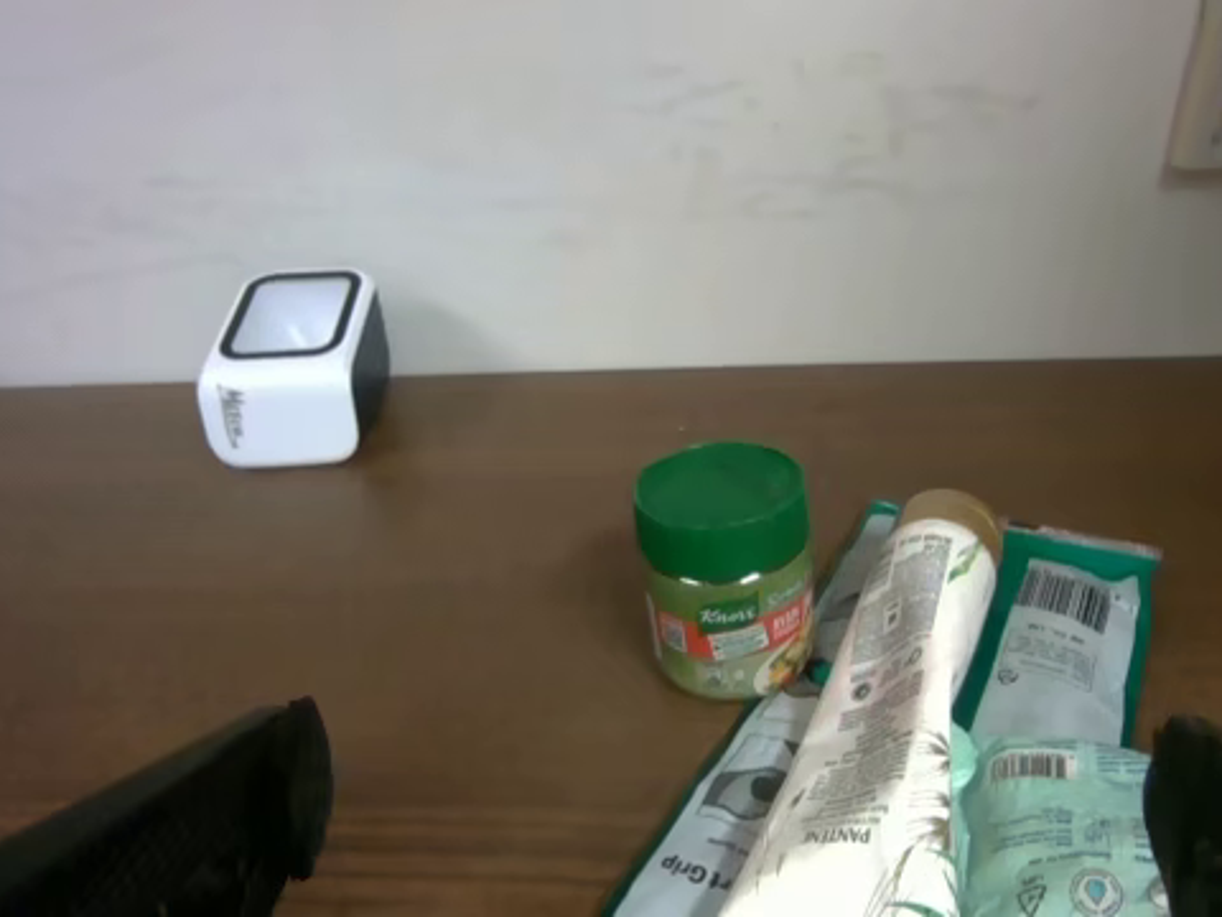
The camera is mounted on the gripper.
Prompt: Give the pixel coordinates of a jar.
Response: column 724, row 599

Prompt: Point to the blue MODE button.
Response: Not in this picture

